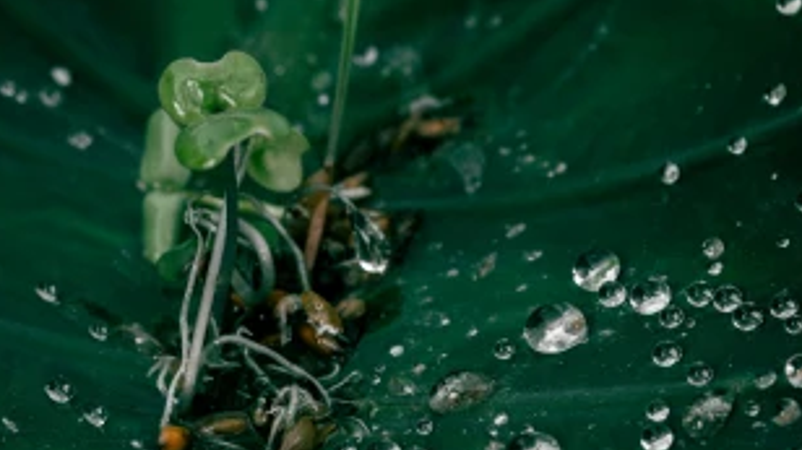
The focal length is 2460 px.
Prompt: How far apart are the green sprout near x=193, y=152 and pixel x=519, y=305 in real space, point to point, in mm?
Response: Roughly 36mm

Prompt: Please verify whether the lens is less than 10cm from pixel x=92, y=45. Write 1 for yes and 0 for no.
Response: 0

